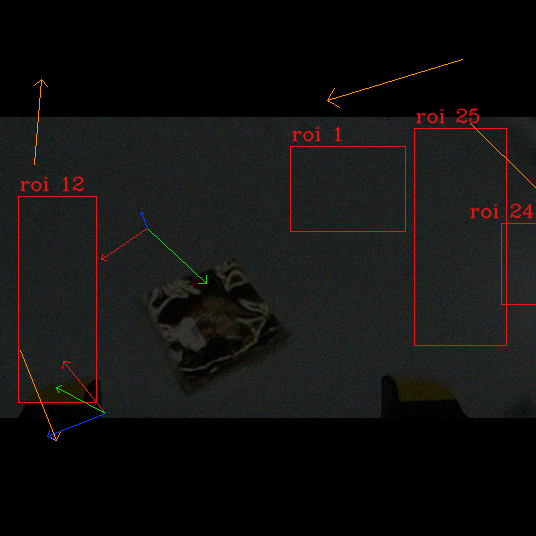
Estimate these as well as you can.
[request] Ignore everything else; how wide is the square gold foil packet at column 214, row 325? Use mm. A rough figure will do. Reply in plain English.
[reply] The square gold foil packet at column 214, row 325 has a width of 61 mm.
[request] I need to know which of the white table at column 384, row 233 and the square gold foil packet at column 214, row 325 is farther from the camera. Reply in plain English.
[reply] For the white table at column 384, row 233 versus the square gold foil packet at column 214, row 325, the deeper object is the white table.
